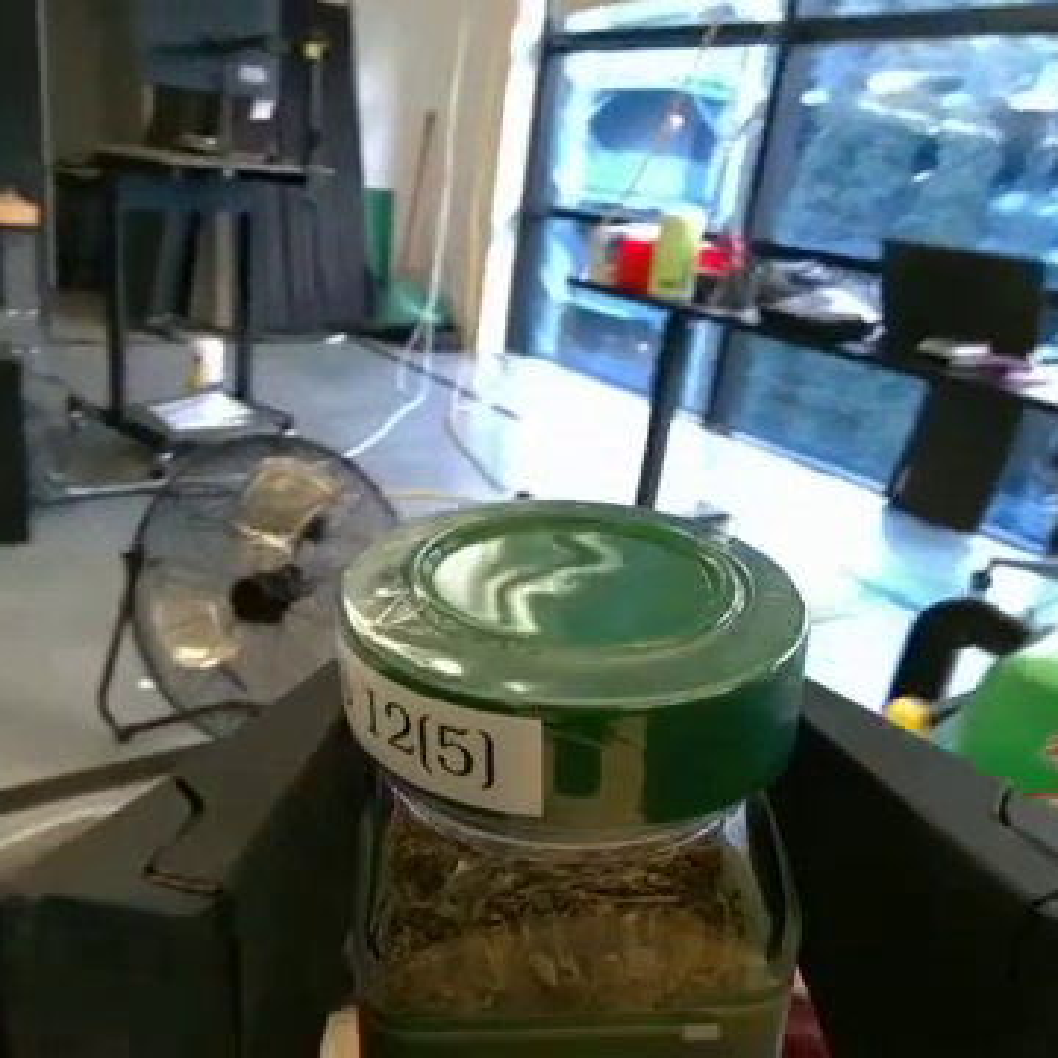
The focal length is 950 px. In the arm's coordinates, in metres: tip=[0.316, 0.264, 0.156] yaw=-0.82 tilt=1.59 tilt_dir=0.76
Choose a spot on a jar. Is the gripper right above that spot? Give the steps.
Jar: at (568, 771)
Going straight down, the gripper lands at: (555, 703)
Error right in the image ~ -0.003 m
Error up in the image ~ -0.033 m
Image right, in the arm's axes = (cos(yaw), sin(yaw)) = (cos(-0.82), sin(-0.82)) = (0.682, -0.731)
Image up, in the arm's axes = (-sin(yaw), cos(yaw)) = (0.731, 0.682)
Move = error right * image right + error up * image up = -0.003 * (0.682, -0.731) + (-0.033) * (0.731, 0.682) = (-0.026, -0.020) m
New position = tip + move = (0.316, 0.264) + (-0.026, -0.020) = (0.290, 0.244) m
Distance to move = sqrt((-0.026)**2 + (-0.020)**2) = 0.033 m
Lined up (within 0.02 m)? 0.033 >= 0.02, so no
